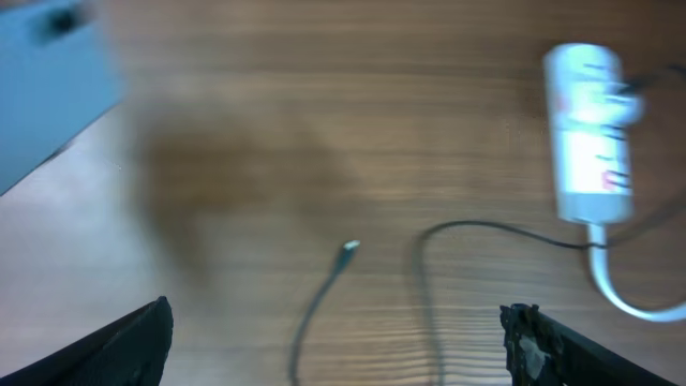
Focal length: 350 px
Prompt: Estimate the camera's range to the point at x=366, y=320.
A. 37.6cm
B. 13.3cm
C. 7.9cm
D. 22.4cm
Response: A

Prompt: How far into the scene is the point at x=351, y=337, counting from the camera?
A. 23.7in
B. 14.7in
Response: B

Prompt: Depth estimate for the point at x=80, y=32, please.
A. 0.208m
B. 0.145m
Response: A

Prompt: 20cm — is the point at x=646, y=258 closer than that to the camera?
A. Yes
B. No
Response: B

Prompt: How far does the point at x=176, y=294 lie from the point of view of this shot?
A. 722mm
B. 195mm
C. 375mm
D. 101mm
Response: C

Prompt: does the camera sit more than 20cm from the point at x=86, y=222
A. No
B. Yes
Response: B

